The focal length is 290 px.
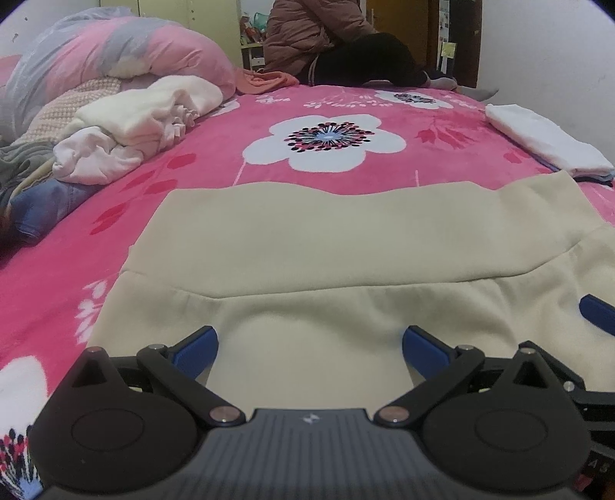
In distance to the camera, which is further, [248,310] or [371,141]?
[371,141]

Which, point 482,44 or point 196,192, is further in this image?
point 482,44

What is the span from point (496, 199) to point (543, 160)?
0.354 metres

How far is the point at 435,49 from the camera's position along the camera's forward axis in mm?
2019

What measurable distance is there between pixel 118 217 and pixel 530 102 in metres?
1.921

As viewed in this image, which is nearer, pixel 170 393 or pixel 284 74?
pixel 170 393

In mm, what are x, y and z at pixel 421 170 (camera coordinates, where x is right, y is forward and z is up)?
(139, 326, 113)

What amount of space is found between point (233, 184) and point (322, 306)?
23.1cm

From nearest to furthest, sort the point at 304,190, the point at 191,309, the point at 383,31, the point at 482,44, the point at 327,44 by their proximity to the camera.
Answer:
1. the point at 191,309
2. the point at 304,190
3. the point at 327,44
4. the point at 482,44
5. the point at 383,31

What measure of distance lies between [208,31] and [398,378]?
2287mm

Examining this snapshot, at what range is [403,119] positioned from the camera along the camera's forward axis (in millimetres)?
489

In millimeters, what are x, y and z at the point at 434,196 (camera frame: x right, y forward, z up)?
(90, 191, 47)

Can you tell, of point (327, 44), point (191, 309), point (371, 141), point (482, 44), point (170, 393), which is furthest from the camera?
point (482, 44)

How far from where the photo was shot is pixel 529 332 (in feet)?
0.456

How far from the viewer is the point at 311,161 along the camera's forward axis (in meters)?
0.352

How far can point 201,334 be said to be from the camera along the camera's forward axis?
0.117m

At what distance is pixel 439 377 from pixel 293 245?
11.5 centimetres

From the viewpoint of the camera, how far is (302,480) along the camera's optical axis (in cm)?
4.1

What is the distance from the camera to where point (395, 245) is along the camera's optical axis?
0.540 feet

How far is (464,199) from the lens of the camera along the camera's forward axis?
0.620ft

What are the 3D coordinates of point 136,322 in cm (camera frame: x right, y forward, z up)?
(-9.7, 13.6, -3.4)

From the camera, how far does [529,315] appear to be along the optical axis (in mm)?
146

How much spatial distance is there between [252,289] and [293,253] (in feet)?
0.102
